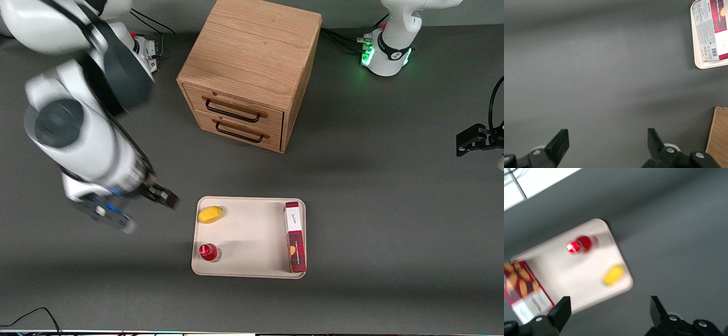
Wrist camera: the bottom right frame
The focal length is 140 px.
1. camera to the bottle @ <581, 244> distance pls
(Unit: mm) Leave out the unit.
325
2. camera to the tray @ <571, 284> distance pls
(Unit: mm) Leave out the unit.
489
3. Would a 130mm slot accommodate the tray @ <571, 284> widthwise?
nope
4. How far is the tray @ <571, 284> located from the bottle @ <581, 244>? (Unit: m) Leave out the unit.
0.228
